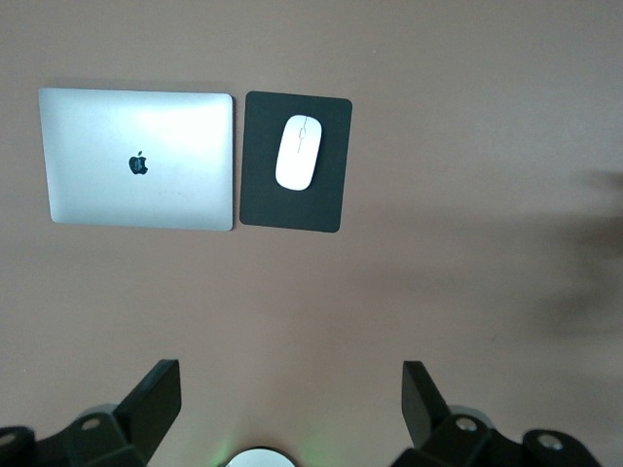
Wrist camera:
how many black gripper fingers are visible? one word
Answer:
Two
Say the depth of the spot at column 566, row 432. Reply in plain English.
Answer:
The spot at column 566, row 432 appears at a camera distance of 677 millimetres.
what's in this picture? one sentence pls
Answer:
A wrist camera view looks down on a plain light surface with a closed Apple laptop, a dark mouse pad and a white mouse, with black gripper parts along the bottom edge.
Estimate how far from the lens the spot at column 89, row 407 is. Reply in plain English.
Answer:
The camera depth at the spot at column 89, row 407 is 696 millimetres.
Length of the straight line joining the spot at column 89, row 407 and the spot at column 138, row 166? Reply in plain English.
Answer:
The distance of the spot at column 89, row 407 from the spot at column 138, row 166 is about 461 millimetres.
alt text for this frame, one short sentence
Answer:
A closed silver laptop beside a white mouse on a dark mouse pad.
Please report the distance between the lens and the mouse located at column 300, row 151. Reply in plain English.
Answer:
The camera depth at the mouse located at column 300, row 151 is 570 millimetres.
